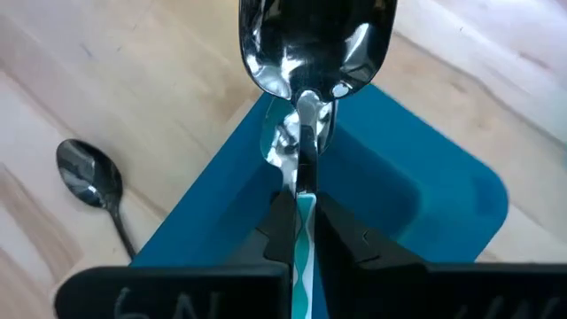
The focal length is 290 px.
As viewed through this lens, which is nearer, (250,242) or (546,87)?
(250,242)

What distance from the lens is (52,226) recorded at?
8.45 inches

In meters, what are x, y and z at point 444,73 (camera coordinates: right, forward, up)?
(0.117, 0.206, 0.061)

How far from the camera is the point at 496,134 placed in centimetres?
19.9

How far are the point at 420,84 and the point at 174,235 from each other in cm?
19.1

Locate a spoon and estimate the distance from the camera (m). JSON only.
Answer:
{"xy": [305, 105], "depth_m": 0.111}

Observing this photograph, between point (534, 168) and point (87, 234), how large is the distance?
321 mm

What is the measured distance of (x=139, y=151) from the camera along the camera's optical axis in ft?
0.71

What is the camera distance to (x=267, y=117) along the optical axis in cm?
14.6

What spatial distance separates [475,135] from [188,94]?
0.688 ft

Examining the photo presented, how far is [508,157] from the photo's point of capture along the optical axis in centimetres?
19.7

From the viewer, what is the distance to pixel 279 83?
11.0cm

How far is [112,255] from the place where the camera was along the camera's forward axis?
209 mm

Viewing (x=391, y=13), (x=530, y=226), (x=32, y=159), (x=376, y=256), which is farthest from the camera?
(x=32, y=159)

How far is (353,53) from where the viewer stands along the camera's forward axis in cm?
10.5

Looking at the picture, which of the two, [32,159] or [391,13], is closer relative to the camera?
[391,13]

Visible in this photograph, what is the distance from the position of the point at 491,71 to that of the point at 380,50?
15.1 centimetres

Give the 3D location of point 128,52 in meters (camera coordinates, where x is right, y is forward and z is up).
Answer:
(-0.121, 0.227, 0.084)
